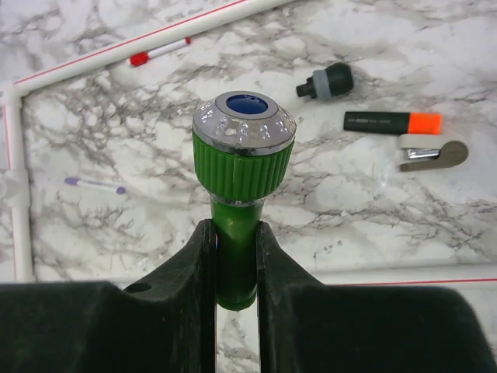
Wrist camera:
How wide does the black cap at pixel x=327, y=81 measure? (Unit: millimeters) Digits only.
36
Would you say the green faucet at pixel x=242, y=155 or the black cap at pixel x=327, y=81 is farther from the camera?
black cap
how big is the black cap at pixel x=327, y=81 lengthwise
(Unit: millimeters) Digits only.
68
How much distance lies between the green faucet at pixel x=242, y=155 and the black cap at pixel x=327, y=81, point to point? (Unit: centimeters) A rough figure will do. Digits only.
30
